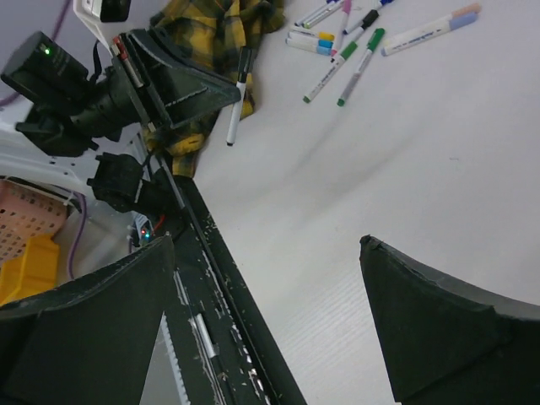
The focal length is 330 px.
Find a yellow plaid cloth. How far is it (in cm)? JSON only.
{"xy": [211, 29], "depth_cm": 67.8}
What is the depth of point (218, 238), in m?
0.551
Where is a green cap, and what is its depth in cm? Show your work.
Location: (377, 35)
Edge pixels: (369, 49), (382, 28)
Span in the image = sqrt((382 - 369)^2 + (49 - 28)^2) = 25 px
Physical span: about 3.9 cm
Distance = focal length * physical span / span in the image = 330 * 3.9 / 25 = 51.5 cm
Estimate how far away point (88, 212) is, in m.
0.855
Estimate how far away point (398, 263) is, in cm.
10.9
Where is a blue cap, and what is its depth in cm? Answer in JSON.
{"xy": [460, 21], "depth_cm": 43.2}
